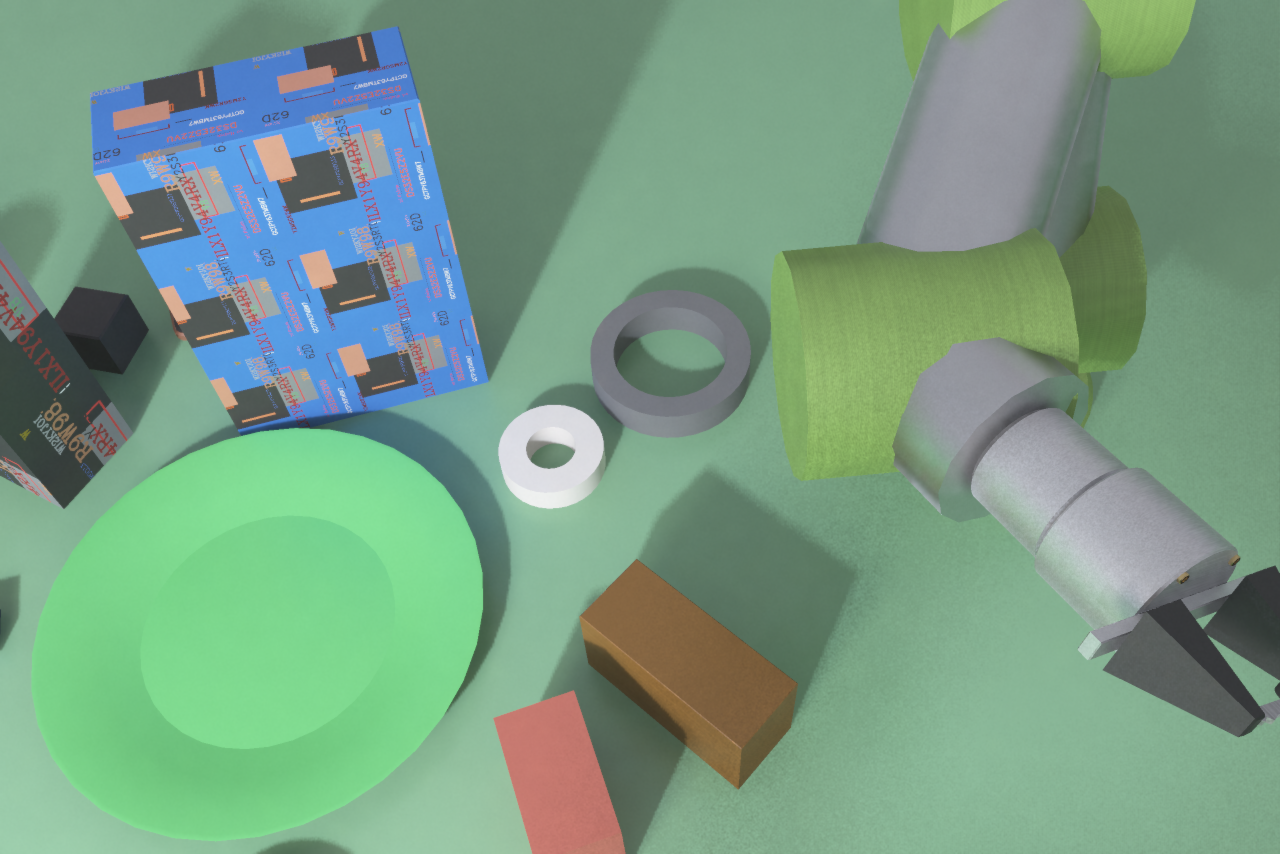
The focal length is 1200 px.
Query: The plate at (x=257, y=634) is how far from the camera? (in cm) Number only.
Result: 71.9
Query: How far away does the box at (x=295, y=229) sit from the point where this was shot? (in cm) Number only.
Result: 66.7
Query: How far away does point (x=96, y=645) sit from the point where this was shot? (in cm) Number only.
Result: 71.1
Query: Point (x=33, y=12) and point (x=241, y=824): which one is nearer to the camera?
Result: point (x=241, y=824)
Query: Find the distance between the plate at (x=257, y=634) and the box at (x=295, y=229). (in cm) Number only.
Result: 24.2
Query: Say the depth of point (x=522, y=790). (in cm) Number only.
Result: 59.2
